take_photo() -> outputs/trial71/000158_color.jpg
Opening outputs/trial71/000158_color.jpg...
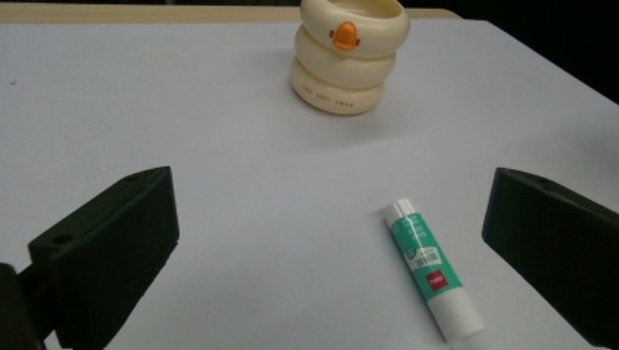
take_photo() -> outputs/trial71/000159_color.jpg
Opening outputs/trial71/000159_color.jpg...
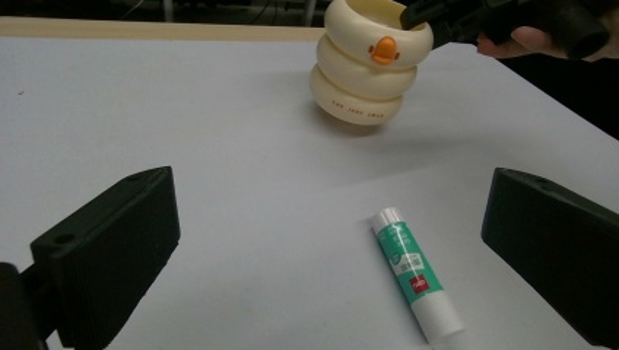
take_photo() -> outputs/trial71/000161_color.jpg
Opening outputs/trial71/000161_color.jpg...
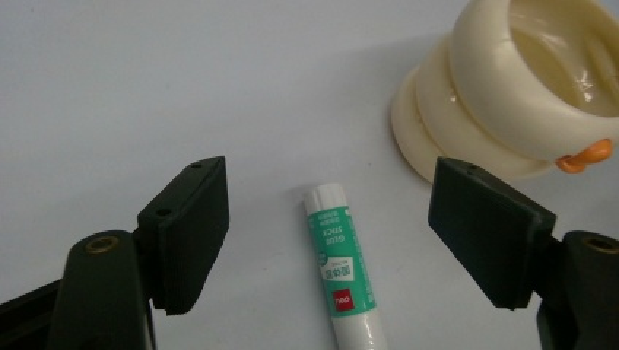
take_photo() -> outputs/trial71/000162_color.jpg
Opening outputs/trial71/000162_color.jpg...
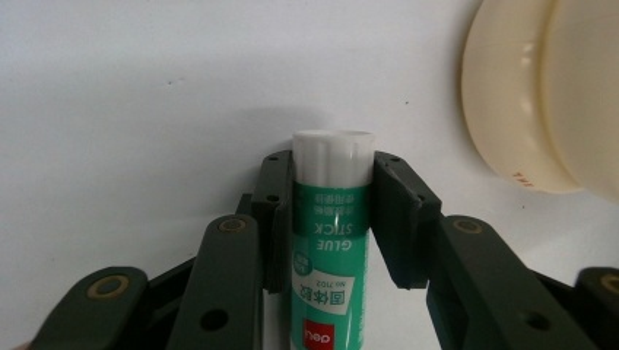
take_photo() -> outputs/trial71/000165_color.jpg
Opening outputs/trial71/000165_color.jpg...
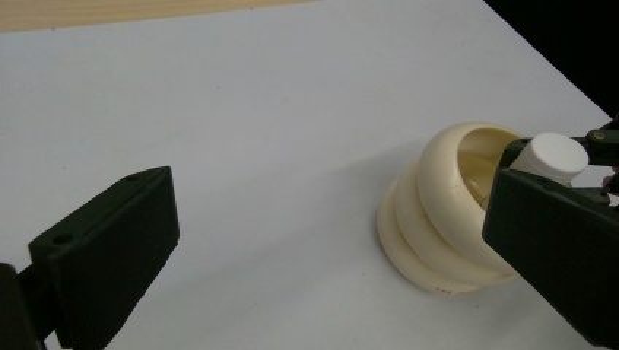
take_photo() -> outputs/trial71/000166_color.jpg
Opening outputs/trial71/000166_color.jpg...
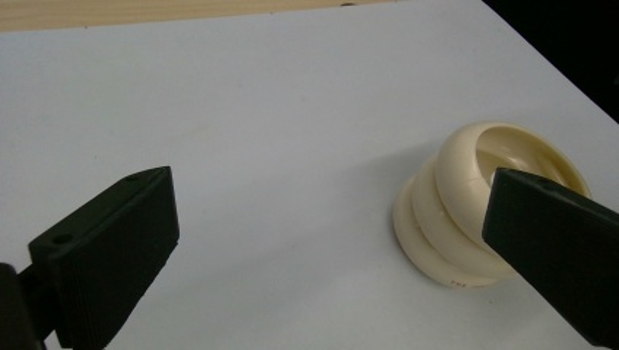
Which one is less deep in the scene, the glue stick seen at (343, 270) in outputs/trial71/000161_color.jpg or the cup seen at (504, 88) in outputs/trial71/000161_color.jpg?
the cup
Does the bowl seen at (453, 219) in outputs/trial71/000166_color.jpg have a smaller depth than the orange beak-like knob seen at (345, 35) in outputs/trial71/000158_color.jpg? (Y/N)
Y
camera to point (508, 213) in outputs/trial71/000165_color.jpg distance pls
about 8.3 centimetres
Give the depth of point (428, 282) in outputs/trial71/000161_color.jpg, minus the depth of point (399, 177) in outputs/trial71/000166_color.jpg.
-9.6 centimetres
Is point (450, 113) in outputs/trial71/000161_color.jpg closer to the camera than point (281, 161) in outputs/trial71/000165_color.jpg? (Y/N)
Y
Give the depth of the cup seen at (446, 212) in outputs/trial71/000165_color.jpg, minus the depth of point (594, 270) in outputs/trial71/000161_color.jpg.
12.0 centimetres
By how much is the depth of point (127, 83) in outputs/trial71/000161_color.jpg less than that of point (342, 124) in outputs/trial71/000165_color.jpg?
11.5 centimetres
